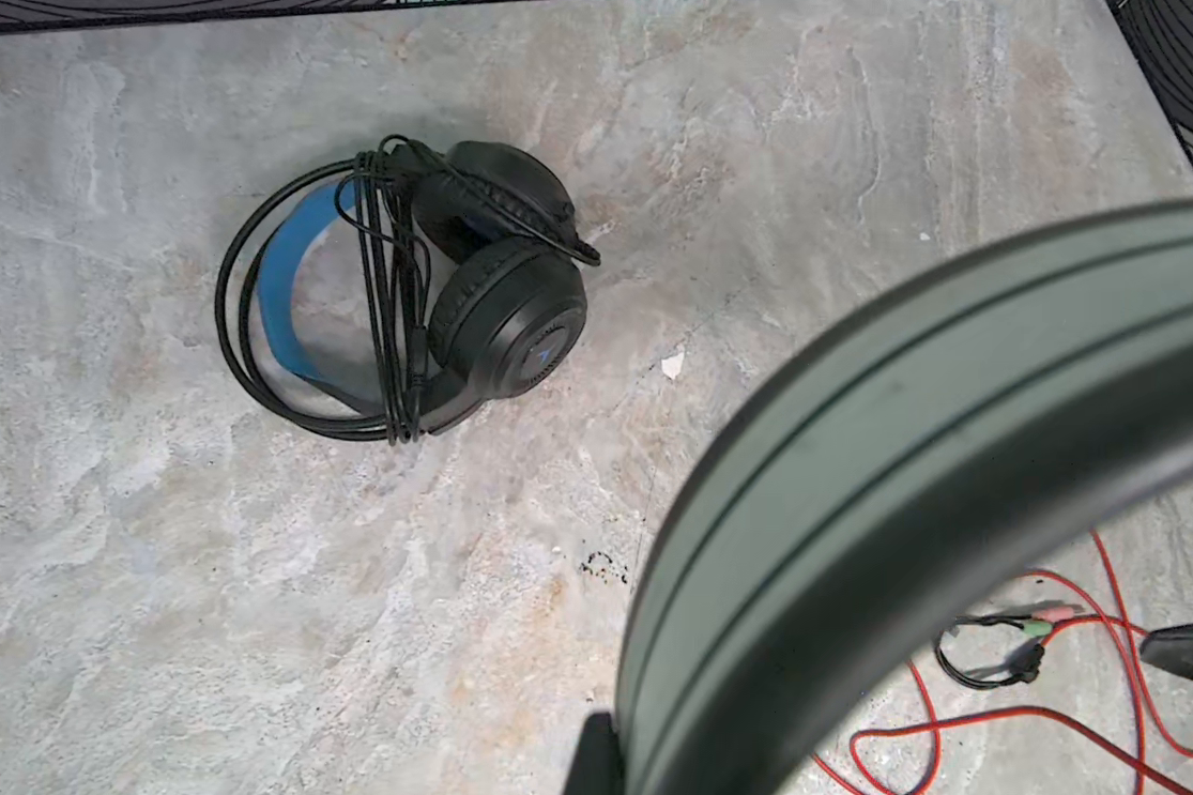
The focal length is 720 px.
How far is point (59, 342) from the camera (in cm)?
44.1
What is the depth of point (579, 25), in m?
0.597
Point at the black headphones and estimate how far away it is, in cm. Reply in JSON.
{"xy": [493, 209], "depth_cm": 42.3}
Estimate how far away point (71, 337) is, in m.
0.444
